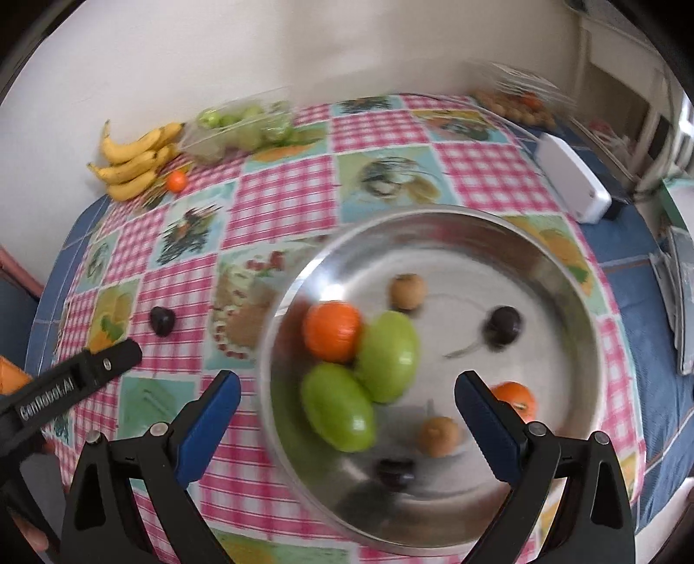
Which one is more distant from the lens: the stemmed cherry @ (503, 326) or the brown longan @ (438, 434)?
The stemmed cherry.
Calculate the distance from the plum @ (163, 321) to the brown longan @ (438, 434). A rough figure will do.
Roughly 24 cm.
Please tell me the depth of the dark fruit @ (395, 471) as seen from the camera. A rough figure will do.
Roughly 13 cm.
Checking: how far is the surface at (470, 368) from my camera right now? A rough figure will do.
Roughly 16 cm.
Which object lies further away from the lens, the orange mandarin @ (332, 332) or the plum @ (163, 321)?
The plum.
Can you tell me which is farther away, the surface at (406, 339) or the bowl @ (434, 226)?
The bowl @ (434, 226).
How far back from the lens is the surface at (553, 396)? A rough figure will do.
Roughly 14 cm.
